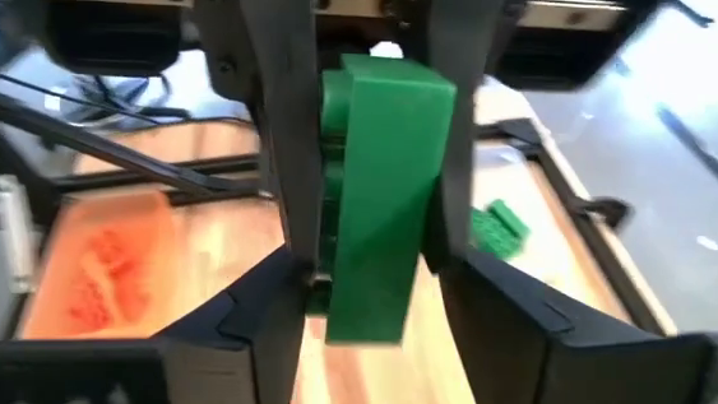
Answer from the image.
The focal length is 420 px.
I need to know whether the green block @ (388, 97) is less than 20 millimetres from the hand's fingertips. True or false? False.
